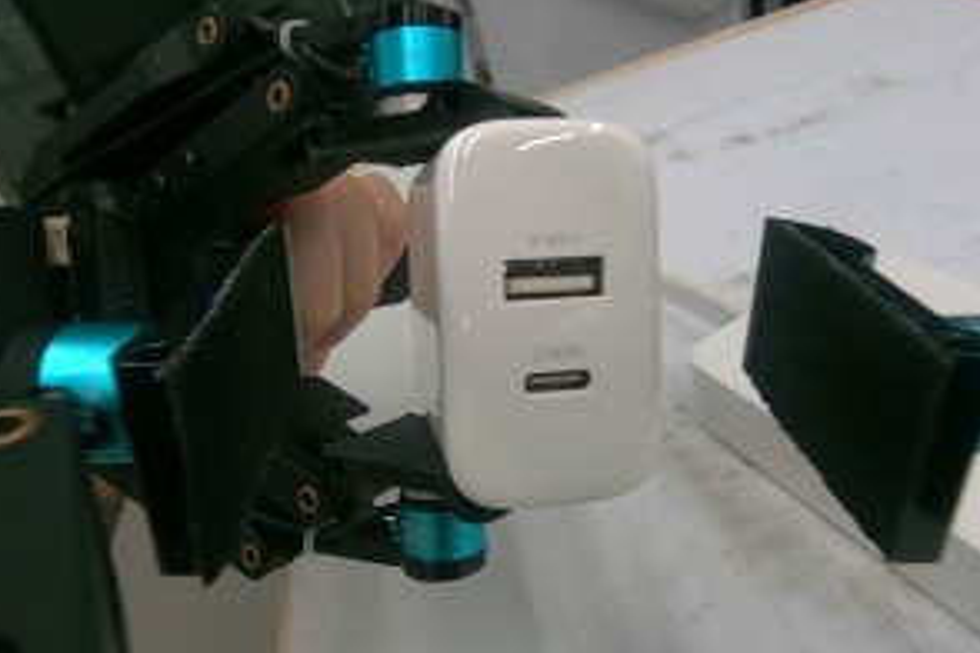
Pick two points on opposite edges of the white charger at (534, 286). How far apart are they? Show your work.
Real size ≈ 4.8 cm
Endpoints: (529, 122), (541, 505)
Size in pixels = √((541 − 529)² + (505 − 122)²) = 383 px
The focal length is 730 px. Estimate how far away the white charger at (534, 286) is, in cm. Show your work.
Distance = focal length × real size / size in pixels = 730 × 4.8 / 383 = 9.1 cm
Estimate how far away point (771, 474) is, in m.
0.226
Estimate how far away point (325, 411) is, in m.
0.150
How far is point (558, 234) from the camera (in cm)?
8.8
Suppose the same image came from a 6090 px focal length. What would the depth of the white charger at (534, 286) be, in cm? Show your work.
Distance = focal length × real size / size in pixels = 6090 × 4.8 / 383 = 76.3 cm
